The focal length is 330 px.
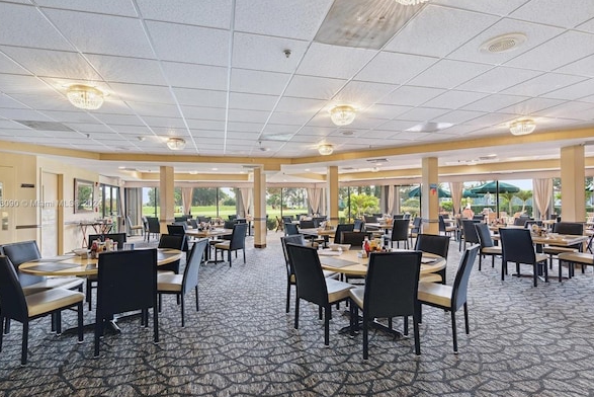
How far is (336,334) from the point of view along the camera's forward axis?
3382mm

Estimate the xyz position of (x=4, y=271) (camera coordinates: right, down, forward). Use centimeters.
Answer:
(-251, 63, 285)

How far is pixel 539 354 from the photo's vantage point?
2.91 m

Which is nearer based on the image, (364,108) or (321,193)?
(364,108)

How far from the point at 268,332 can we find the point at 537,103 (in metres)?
4.64

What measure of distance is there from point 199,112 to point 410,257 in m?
3.65

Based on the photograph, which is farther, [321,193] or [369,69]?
[321,193]

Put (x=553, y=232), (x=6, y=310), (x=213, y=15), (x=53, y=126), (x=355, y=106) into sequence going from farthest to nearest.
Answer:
(x=553, y=232) → (x=53, y=126) → (x=355, y=106) → (x=6, y=310) → (x=213, y=15)

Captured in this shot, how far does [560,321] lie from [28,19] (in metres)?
5.63

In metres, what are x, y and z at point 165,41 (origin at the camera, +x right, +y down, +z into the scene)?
(-1.07, -1.28, 2.74)

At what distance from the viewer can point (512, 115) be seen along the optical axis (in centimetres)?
524

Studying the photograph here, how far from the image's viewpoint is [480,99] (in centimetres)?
445

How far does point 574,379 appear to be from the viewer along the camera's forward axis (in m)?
2.51

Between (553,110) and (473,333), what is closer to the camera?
(473,333)

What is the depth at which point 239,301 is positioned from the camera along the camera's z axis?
4565 millimetres

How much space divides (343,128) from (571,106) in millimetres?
3321

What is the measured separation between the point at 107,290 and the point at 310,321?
6.84ft

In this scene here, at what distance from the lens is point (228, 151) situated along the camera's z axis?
866 centimetres

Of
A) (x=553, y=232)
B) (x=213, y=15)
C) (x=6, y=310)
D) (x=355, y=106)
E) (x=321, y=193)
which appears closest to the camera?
(x=213, y=15)

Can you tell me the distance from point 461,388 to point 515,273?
439cm

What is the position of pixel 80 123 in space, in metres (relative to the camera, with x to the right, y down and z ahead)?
(-3.49, -1.21, 5.40)

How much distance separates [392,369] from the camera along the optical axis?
8.87 ft

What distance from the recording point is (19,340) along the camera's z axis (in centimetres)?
327
